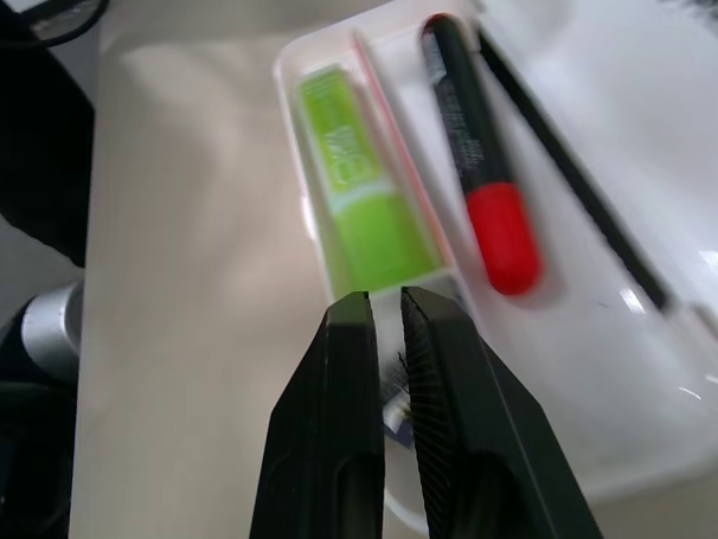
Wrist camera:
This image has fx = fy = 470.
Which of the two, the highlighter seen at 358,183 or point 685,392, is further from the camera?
highlighter seen at 358,183
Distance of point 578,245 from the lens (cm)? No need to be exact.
13
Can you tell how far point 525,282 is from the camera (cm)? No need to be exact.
13
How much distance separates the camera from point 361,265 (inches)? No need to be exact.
5
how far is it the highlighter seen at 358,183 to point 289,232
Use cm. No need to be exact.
3
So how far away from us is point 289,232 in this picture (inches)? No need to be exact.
6
